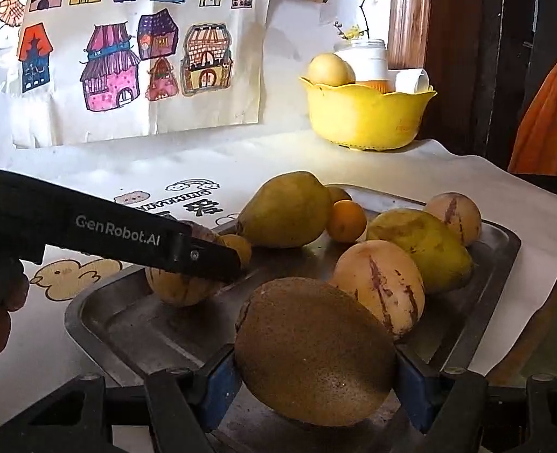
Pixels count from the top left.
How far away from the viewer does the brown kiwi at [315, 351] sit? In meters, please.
0.116m.
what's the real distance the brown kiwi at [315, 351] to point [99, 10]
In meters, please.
0.485m.
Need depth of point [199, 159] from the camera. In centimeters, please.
52.9cm.
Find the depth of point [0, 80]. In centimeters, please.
37.2cm.
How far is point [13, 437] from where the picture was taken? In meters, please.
0.055m.
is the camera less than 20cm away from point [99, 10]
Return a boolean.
False
